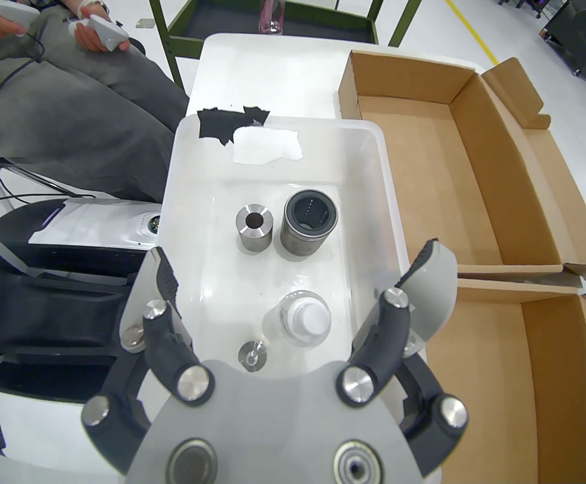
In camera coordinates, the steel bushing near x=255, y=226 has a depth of 23.3 centimeters.
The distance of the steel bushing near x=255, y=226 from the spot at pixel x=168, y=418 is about 19.0 centimeters.
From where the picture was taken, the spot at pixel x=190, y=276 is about 24.6 centimeters away.
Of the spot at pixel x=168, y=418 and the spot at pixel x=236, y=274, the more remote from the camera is the spot at pixel x=236, y=274.
